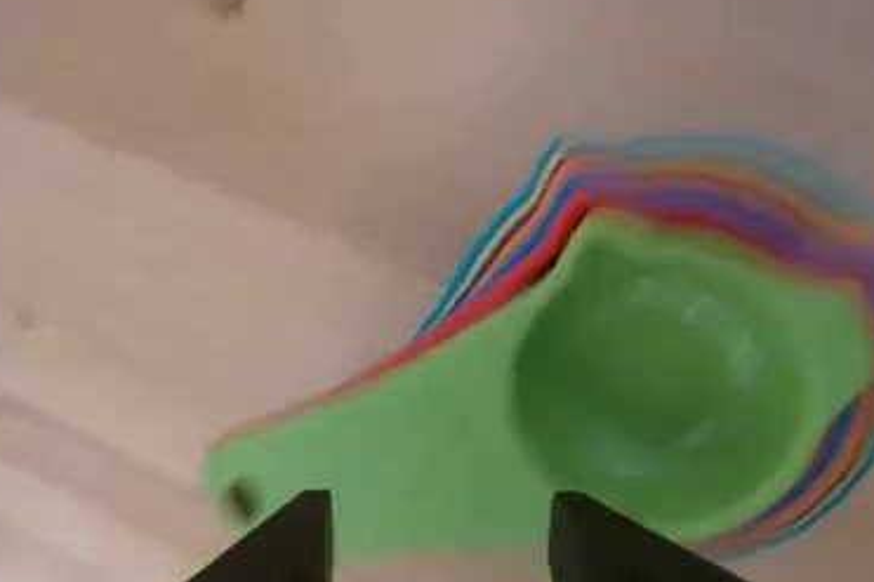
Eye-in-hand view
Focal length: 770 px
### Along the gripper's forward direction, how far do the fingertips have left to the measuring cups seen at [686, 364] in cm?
3.8 cm

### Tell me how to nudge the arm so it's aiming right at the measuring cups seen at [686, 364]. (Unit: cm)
right: 4.6 cm and up: 0.9 cm

